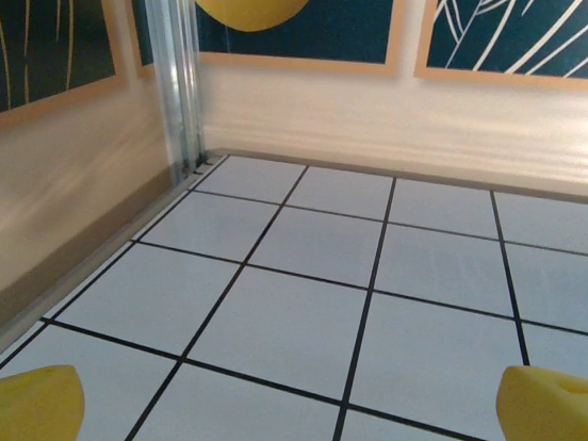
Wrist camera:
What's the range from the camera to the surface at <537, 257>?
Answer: 34.8 centimetres
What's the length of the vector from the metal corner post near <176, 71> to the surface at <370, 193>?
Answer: 26.0 centimetres
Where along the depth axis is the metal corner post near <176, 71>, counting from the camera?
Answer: 48.2 centimetres
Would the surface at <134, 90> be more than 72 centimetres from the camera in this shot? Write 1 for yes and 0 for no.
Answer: 0
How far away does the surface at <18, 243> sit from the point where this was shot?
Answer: 33.3 centimetres
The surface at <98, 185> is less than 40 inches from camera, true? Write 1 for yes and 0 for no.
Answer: 1
